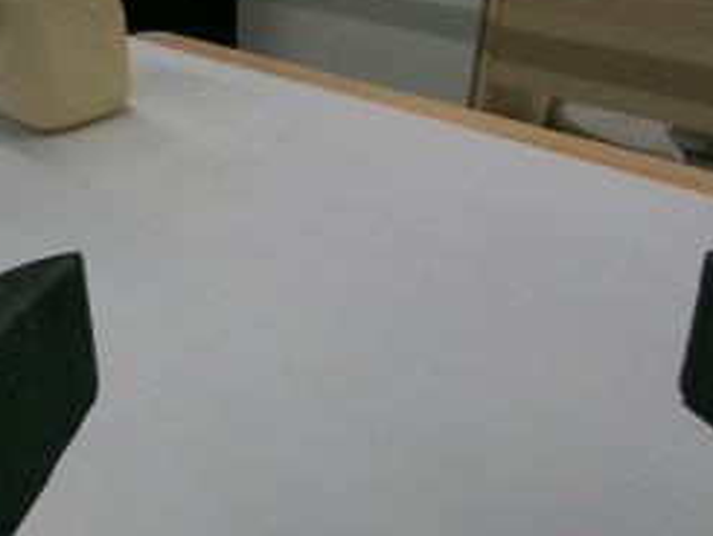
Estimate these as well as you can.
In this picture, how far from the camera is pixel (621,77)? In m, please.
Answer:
1.378 m
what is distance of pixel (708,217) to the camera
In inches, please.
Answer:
14.3 in
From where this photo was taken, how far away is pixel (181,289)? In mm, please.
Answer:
275 mm
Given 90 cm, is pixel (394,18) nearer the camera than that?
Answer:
nope
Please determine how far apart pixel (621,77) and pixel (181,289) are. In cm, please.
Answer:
135.2 cm
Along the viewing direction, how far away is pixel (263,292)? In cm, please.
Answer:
27.7 cm
